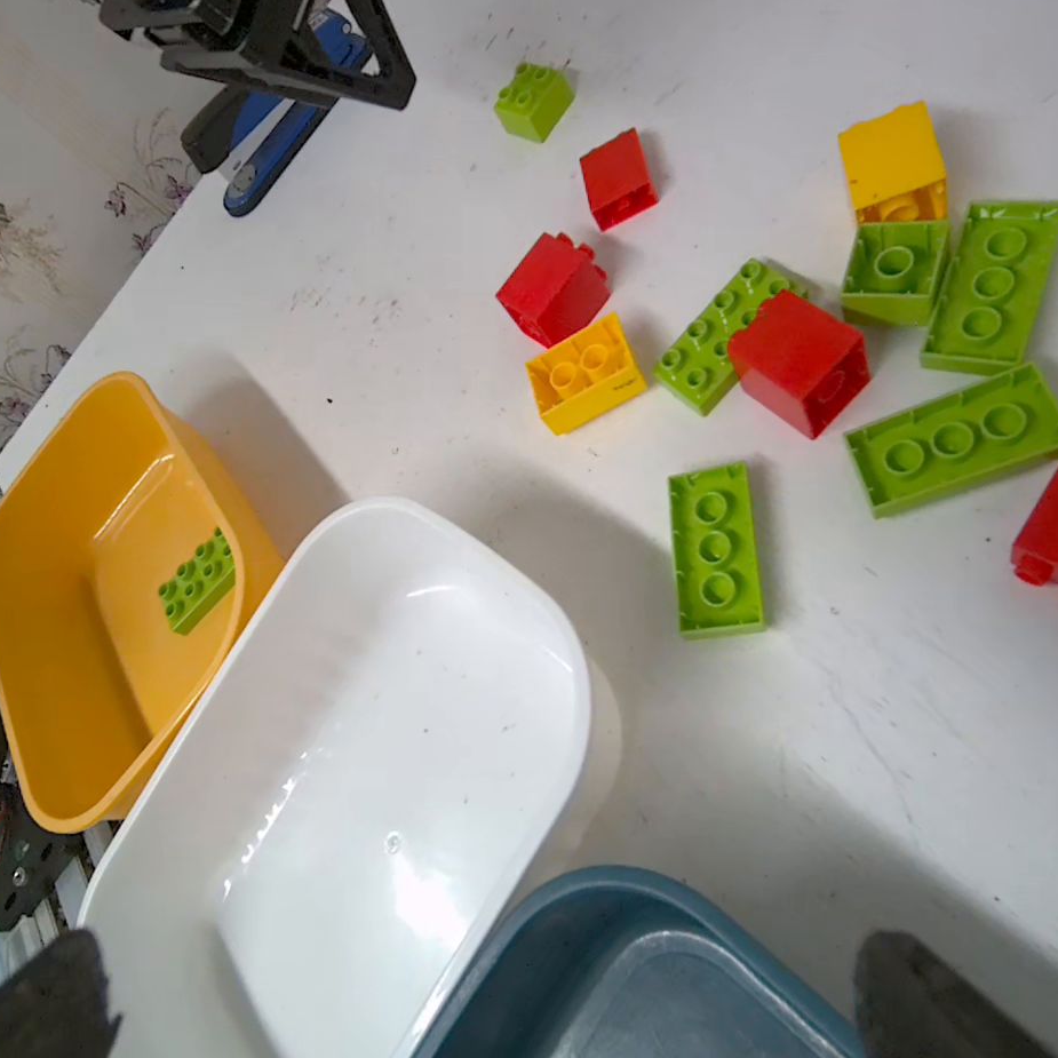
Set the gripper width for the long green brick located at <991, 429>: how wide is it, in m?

0.035

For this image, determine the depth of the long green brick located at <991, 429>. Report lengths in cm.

26.9

